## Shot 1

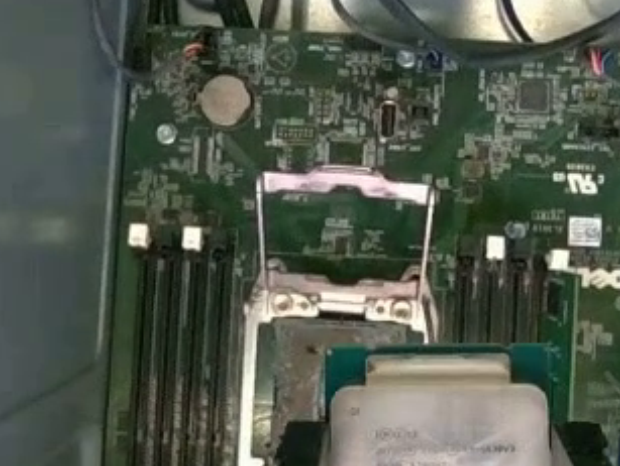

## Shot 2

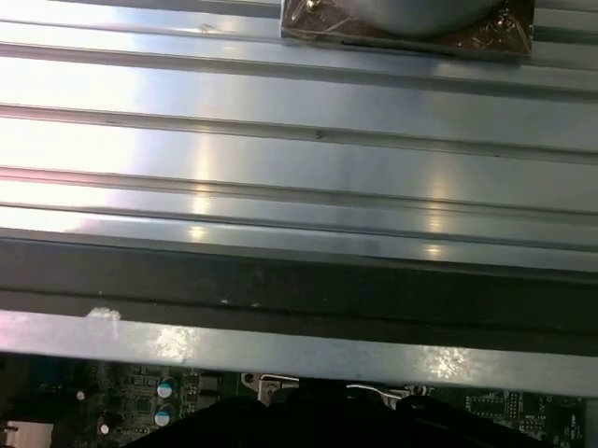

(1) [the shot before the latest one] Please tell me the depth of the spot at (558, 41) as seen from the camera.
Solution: 29.9 cm or so.
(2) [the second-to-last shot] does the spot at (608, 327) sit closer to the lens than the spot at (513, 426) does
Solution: No
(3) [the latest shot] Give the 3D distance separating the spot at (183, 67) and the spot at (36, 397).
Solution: approx 20.7 cm
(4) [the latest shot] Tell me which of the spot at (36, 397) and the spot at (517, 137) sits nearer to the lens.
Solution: The spot at (36, 397), it seems.
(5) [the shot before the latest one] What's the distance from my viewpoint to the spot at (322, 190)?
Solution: It's 31.5 cm away.
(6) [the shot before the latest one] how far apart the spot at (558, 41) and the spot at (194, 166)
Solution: About 15.2 cm, straight-line.
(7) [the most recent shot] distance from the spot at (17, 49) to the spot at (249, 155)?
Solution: That's roughly 16.1 cm.
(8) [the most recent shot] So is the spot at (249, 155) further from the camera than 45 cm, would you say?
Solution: No
